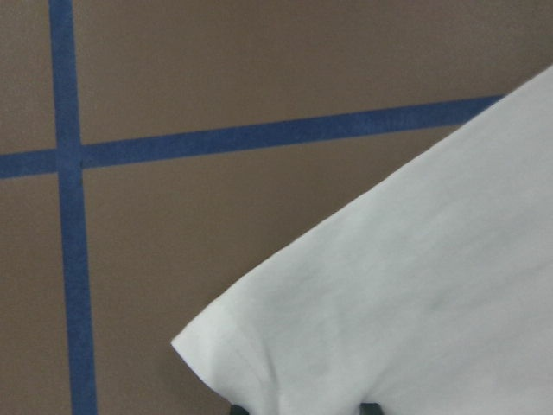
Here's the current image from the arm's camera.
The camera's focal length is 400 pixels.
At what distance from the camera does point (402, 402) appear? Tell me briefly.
In this image, the depth of point (402, 402) is roughly 15.0 cm.

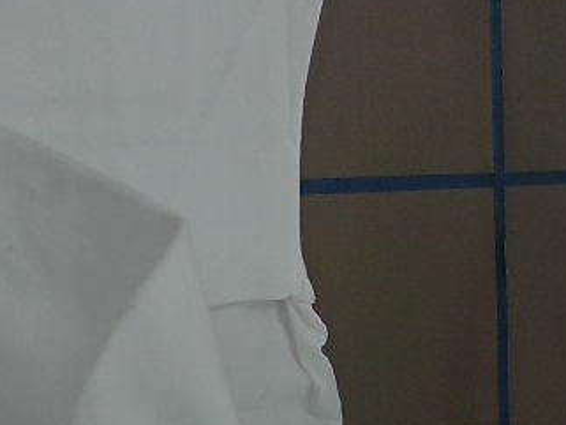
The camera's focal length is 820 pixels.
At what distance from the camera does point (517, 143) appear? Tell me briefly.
In this image, the depth of point (517, 143) is roughly 60.7 cm.

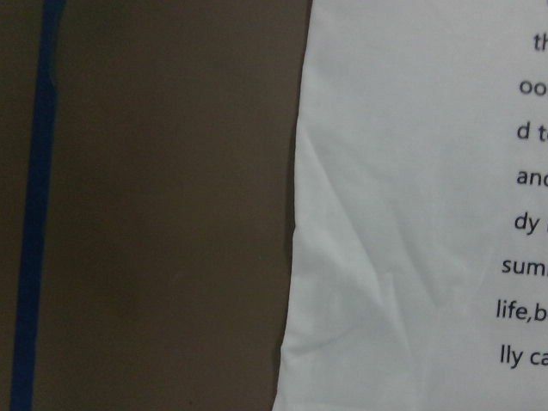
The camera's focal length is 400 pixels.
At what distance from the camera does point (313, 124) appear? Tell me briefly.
In this image, the depth of point (313, 124) is roughly 18.7 cm.

